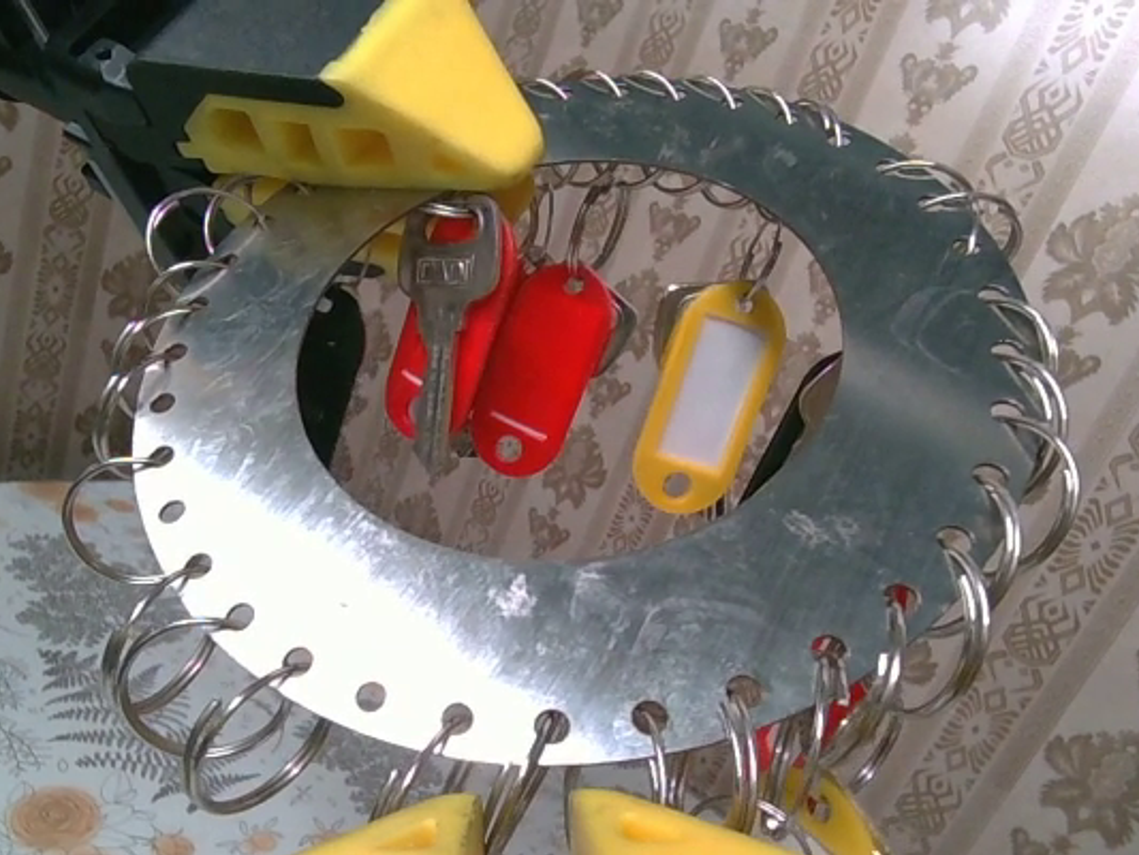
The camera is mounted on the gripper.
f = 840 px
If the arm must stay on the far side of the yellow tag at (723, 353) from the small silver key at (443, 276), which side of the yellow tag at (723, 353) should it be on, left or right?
right

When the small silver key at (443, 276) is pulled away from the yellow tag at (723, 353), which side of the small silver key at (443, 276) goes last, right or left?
right

